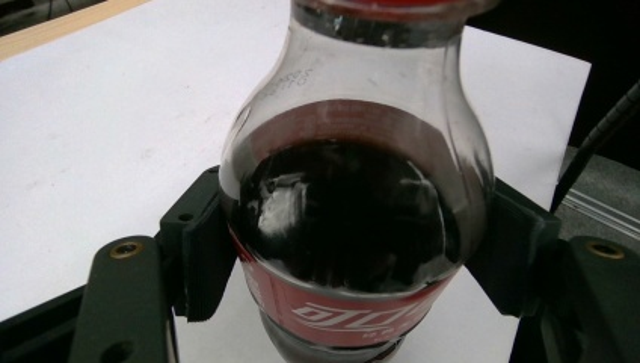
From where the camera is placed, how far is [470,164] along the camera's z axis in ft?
0.241

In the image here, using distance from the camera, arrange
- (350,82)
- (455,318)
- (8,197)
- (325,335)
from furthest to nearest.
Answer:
1. (8,197)
2. (455,318)
3. (325,335)
4. (350,82)

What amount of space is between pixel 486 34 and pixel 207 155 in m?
0.370

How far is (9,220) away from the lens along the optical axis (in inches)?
8.51

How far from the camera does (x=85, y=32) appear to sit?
14.39 inches

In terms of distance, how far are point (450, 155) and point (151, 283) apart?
2.55 inches

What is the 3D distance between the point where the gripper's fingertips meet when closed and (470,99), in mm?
265

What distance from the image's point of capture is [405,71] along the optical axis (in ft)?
0.198

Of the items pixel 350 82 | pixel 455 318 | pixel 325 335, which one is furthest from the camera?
pixel 455 318

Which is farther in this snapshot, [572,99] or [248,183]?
[572,99]

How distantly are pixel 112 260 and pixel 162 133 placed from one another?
0.231 metres

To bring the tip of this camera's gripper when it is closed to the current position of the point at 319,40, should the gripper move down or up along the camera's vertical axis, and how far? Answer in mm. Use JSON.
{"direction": "up", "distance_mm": 28}

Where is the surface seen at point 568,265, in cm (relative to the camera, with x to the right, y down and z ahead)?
(5.2, 1.8, 6.8)

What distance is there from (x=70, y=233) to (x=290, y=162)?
0.706 feet

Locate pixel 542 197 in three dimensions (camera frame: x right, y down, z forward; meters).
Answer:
(0.169, 0.012, 0.248)

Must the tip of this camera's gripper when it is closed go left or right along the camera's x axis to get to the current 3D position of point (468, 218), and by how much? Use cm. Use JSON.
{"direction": "right", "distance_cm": 2.4}

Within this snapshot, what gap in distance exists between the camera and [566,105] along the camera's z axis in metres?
0.323

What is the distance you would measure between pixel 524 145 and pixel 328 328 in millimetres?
275

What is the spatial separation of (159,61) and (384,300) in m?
0.355

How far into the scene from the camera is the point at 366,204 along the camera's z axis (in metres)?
0.067

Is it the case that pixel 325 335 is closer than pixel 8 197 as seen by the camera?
Yes

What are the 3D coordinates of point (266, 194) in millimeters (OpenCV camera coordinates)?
(-12, 3, 73)

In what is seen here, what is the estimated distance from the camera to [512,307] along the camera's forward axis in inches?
3.17

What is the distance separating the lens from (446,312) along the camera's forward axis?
191 millimetres

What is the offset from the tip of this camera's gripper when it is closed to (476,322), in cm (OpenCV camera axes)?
(8.0, 8.0, 7.7)

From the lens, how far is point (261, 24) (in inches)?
15.61

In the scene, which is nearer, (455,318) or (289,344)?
(289,344)
